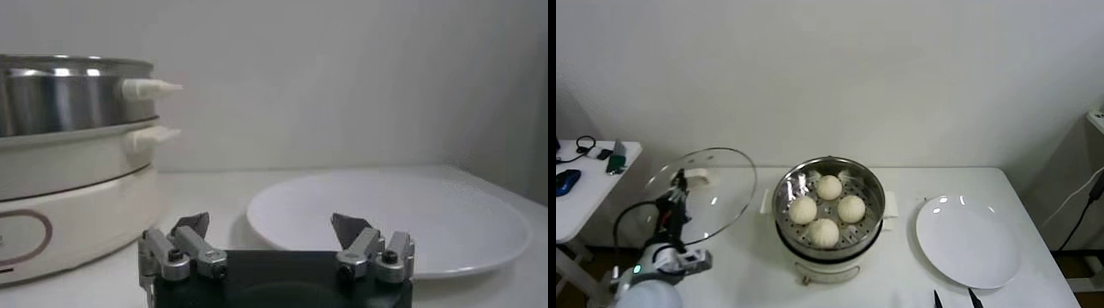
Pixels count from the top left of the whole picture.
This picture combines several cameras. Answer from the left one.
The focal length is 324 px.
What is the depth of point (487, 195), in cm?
41.6
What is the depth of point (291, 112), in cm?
67.5
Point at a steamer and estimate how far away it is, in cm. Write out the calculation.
Pixel: (36, 174)
Endpoints: (58, 55), (58, 270)
Span in pixels = 270 - 55 = 215 px
Physical span ≈ 21.4 cm
Distance from the camera = focal length * physical span / span in pixels = 324 * 21.4 / 215 = 32.2 cm
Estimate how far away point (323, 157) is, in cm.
69.8
